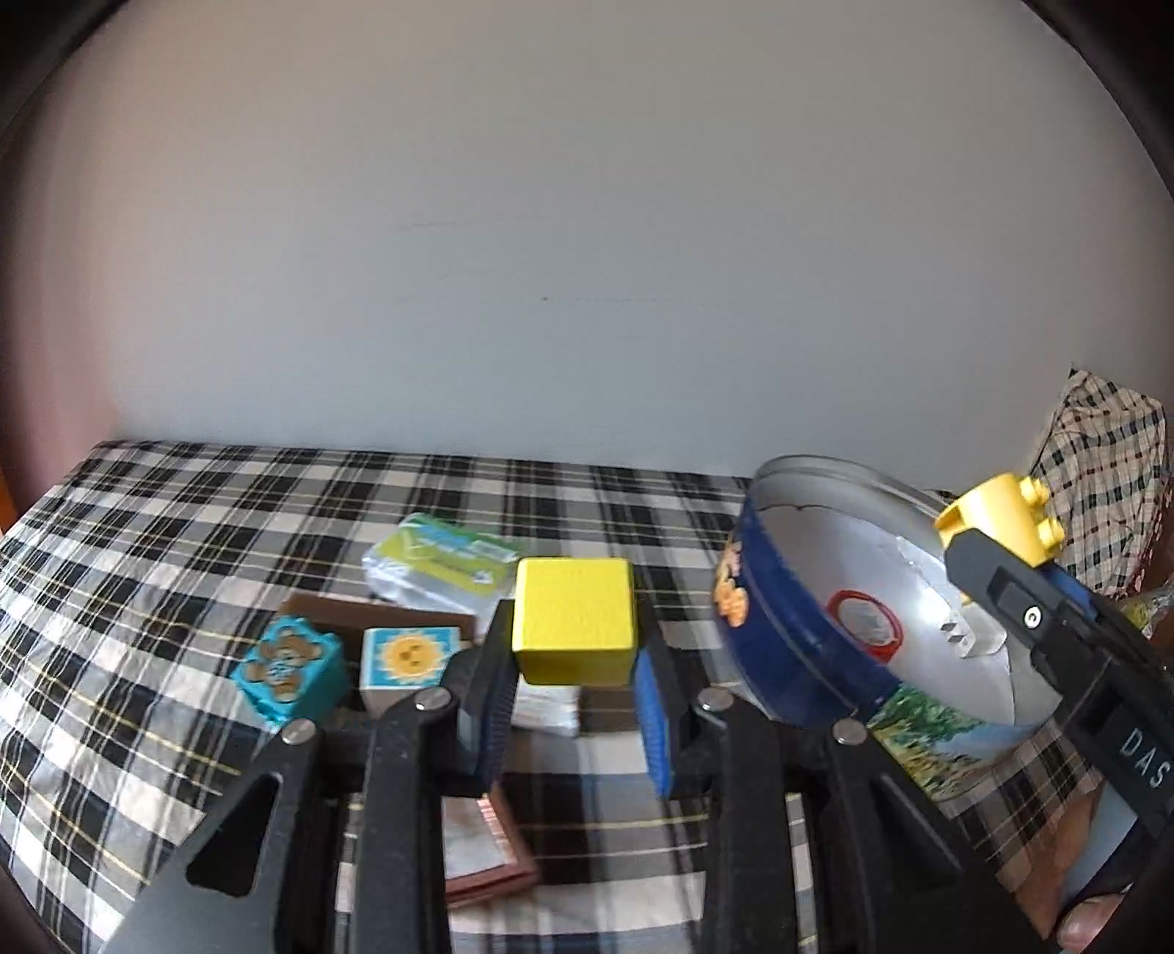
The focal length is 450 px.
Say someone nudges the tin at column 778, row 661 straight toward the middle of the picture. Would it slide left or right? -> left
Does the tin at column 778, row 661 appear somewhere other than left of the photo's centre? -> yes
